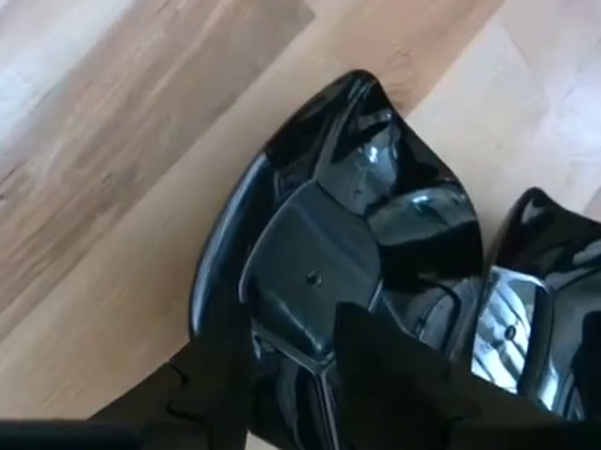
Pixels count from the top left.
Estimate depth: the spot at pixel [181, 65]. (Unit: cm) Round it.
13cm
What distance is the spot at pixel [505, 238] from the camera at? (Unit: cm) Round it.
16cm
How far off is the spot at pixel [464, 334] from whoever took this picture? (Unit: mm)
139mm
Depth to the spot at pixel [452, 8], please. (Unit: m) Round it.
0.17m
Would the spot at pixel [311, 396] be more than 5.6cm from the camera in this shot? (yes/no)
yes
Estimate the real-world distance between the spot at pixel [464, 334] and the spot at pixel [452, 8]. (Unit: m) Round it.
0.11m
